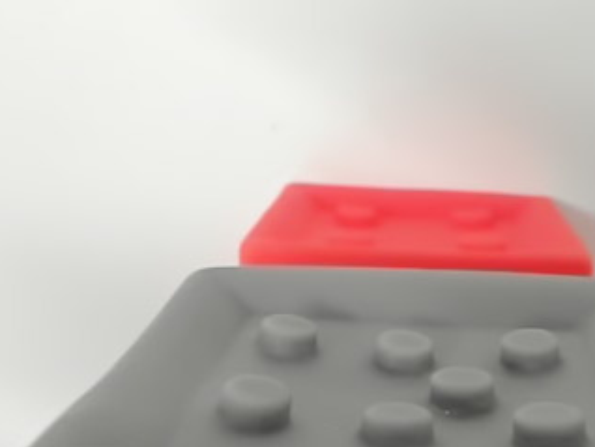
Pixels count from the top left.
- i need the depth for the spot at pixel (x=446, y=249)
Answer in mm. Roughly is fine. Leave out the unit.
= 151
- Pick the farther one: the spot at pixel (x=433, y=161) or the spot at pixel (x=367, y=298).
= spot at pixel (x=433, y=161)
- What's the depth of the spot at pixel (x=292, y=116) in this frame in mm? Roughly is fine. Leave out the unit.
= 194
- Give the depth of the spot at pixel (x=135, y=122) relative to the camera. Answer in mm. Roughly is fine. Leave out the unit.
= 198
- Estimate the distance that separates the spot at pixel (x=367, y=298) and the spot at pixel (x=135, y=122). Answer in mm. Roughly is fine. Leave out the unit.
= 107
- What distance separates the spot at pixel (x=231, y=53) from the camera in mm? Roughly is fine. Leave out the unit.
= 193
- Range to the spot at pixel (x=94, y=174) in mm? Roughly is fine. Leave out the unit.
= 201
